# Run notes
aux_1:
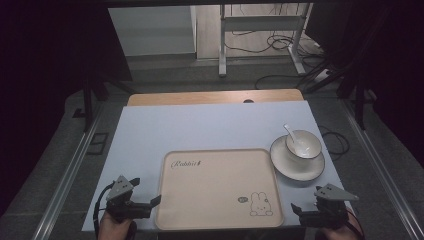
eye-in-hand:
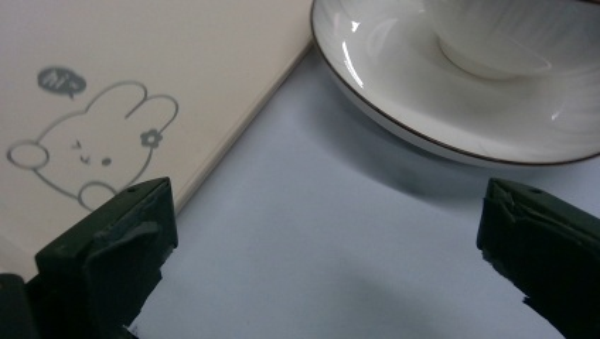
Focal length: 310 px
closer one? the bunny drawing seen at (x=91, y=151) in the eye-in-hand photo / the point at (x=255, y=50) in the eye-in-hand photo The bunny drawing seen at (x=91, y=151) in the eye-in-hand photo
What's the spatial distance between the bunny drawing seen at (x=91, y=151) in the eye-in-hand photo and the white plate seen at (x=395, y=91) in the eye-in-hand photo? 169 mm
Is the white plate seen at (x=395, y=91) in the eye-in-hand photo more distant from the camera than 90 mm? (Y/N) Y
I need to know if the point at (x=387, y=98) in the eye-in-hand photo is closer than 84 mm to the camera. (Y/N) N
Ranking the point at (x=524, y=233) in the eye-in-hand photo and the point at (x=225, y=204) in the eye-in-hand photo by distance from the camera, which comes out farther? The point at (x=225, y=204) in the eye-in-hand photo
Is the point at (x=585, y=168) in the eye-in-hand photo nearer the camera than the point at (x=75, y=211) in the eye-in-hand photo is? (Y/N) N
